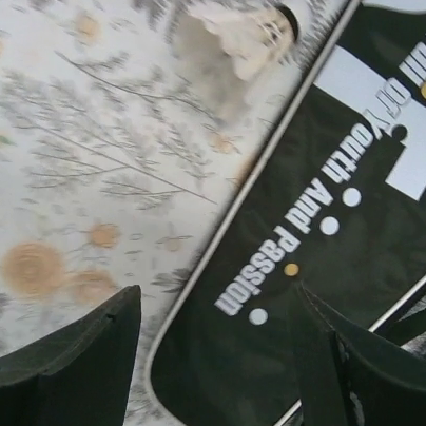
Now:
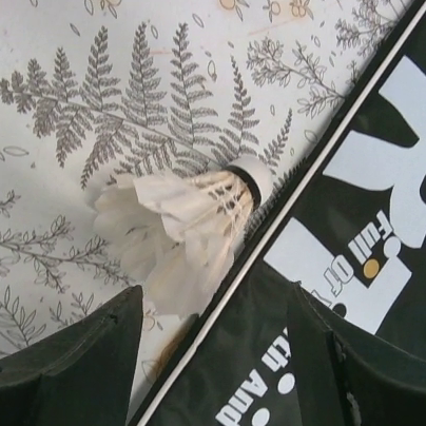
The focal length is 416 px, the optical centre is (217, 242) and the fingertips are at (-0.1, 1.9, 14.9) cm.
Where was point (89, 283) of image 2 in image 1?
[180, 114]
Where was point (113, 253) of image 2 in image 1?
[195, 91]
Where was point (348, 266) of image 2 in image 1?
[403, 88]
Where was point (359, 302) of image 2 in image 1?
[421, 123]
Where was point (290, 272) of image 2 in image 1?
[341, 94]
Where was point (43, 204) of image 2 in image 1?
[145, 58]
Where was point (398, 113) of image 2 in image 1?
out of view
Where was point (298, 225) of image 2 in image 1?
[344, 52]
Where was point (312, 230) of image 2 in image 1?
[358, 55]
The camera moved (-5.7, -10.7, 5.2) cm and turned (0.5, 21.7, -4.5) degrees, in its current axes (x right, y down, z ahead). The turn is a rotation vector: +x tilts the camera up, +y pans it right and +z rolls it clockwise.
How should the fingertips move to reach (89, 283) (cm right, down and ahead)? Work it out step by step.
Match in image 1: (180, 114)
Lens distortion: small
Without the rotation = (180, 114) rotated by (-0.5, -21.7, 4.5) degrees = (19, 95)
Disparity in y = 95 - 283 = -188 px
Pixels from centre = 95 - 242 = -147 px
Depth = (focal length * move down - pixels from centre * move ahead) / disparity = (416 * (-10.7) - (-147) * 5.2) / (-188) = (-4451.2 - (-764.4)) / (-188) = -3686.8 / (-188) = 19.6 cm
Right of the camera = (x - centre x) * depth / focal length = (89 - 217) * 19.6 / 416 = -6.0 cm
Down from the camera = (y - centre y) * depth / focal length = (283 - 242) * 19.6 / 416 = 1.9 cm
Offset = (right, down, depth) - fingertips = (-6.0, 1.9, 19.6) - (-0.1, 1.9, 14.9) = (-5.9, 0.0, 4.7) cm
Between the fingers? no
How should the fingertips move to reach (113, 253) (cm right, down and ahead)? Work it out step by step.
Match in image 1: (195, 91)
Lens distortion: small
Without the rotation = (195, 91) rotated by (-0.5, -21.7, 4.5) degrees = (40, 73)
Disparity in y = 73 - 253 = -180 px
Pixels from centre = 73 - 242 = -169 px
Depth = (focal length * move down - pixels from centre * move ahead) / disparity = (416 * (-10.7) - (-169) * 5.2) / (-180) = (-4451.2 - (-878.8)) / (-180) = -3572.4 / (-180) = 19.8 cm
Right of the camera = (x - centre x) * depth / focal length = (113 - 217) * 19.8 / 416 = -5.0 cm
Down from the camera = (y - centre y) * depth / focal length = (253 - 242) * 19.8 / 416 = 0.5 cm
Offset = (right, down, depth) - fingertips = (-5.0, 0.5, 19.8) - (-0.1, 1.9, 14.9) = (-4.9, -1.4, 4.9) cm
Between the fingers? no
